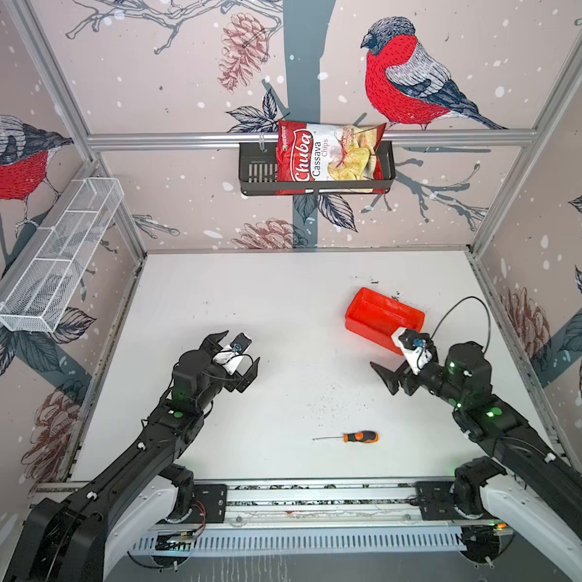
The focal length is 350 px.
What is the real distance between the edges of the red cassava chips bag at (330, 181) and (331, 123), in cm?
13.7
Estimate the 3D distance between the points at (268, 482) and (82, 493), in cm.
42.5
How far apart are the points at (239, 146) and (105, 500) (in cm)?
79.1
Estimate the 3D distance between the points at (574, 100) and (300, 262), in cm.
84.9
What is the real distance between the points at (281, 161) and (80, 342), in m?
0.716
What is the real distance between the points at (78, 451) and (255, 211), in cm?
81.3
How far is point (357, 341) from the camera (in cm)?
100.4
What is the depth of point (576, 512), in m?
0.461
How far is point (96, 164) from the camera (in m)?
0.968
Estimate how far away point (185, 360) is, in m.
0.649
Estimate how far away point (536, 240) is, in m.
0.969
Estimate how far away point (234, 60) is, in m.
0.835
